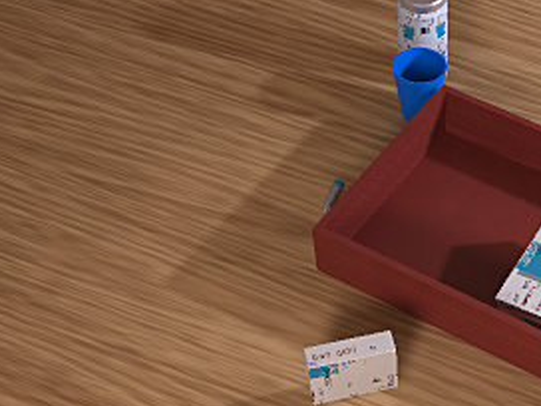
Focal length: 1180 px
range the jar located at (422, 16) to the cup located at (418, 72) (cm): 8
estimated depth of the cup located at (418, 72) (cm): 162
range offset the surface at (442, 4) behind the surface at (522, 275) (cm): 23
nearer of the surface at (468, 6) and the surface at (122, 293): surface at (122, 293)
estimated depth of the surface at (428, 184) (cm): 154
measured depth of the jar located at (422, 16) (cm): 157
